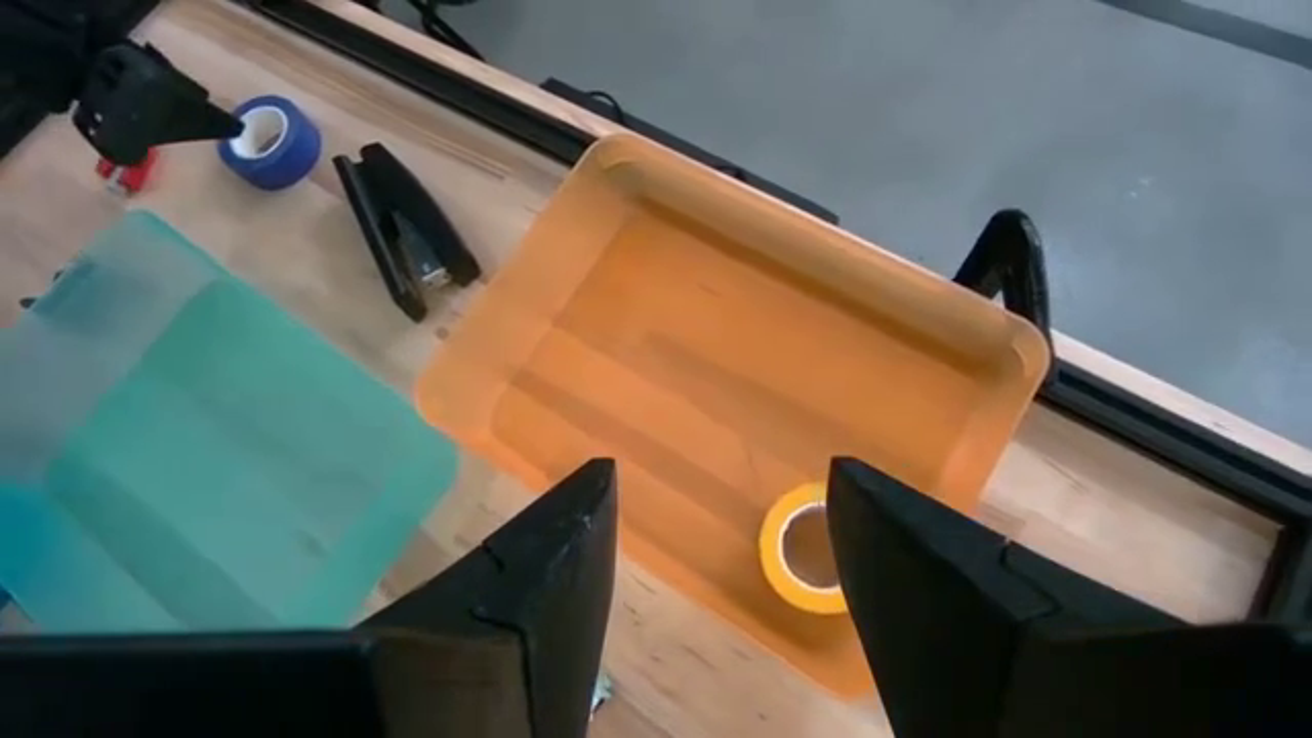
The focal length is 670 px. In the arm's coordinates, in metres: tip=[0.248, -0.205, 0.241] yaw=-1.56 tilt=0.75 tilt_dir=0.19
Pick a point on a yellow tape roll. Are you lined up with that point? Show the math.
Yellow tape roll: at (800, 564)
Spot straight below the gripper: (770, 579)
Error right in the picture ≈ 0.015 m
Error up in the picture ≈ 0.009 m
Picture right, in the arm's axes = (cos(yaw), sin(yaw)) = (cos(-1.56), sin(-1.56)) = (0.011, -1.000)
Picture up, in the arm's axes = (-sin(yaw), cos(yaw)) = (1.000, 0.011)
Move = error right × picture right + error up × picture up = 0.015 × (0.011, -1.000) + 0.009 × (1.000, 0.011) = (0.009, -0.015) m
Goal = tip + move = (0.248, -0.205) + (0.009, -0.015) = (0.257, -0.220) m
Distance to move = √(0.009² + (-0.015)²) = 0.017 m
Lined up (within 0.02 m)? 0.017 < 0.02, so yes
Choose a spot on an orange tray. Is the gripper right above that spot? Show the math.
Orange tray: at (700, 339)
Spot straight below the gripper: (770, 579)
Error right in the picture ≈ -0.034 m
Error up in the picture ≈ 0.136 m
Picture right, in the arm's axes = (cos(yaw), sin(yaw)) = (cos(-1.56), sin(-1.56)) = (0.011, -1.000)
Picture up, in the arm's axes = (-sin(yaw), cos(yaw)) = (1.000, 0.011)
Move = error right × picture right + error up × picture up = -0.034 × (0.011, -1.000) + 0.136 × (1.000, 0.011) = (0.136, 0.035) m
Goal = tip + move = (0.248, -0.205) + (0.136, 0.035) = (0.384, -0.170) m
Distance to move = √(0.136² + 0.035²) = 0.140 m
Lined up (within 0.02 m)? 0.140 ≥ 0.02, so no
